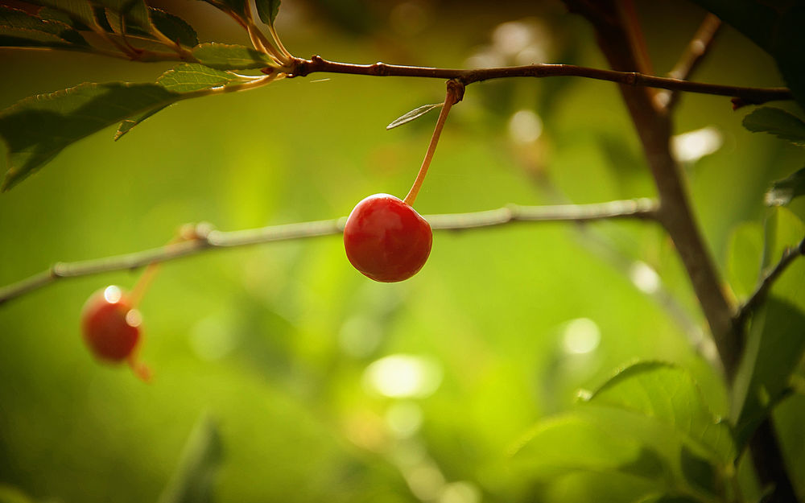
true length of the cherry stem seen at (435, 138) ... 2.2 cm
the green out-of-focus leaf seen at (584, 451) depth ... 16.6 cm
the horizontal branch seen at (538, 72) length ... 8.1 cm
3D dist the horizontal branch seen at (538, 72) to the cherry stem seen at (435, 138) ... 2.0 cm
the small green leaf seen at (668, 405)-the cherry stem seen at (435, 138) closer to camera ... the cherry stem
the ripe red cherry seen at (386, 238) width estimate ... 1.5 cm
